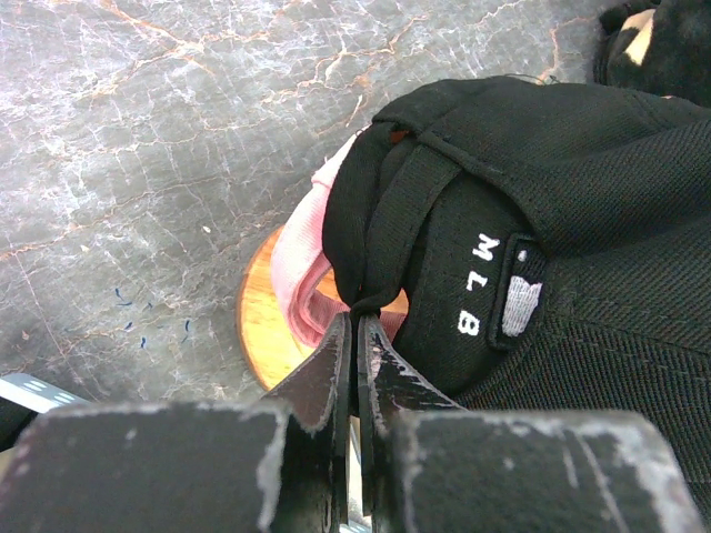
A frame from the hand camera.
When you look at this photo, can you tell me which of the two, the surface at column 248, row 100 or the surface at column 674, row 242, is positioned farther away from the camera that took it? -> the surface at column 248, row 100
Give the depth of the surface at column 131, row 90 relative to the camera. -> 11.1 inches
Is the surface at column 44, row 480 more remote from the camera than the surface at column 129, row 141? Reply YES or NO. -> NO
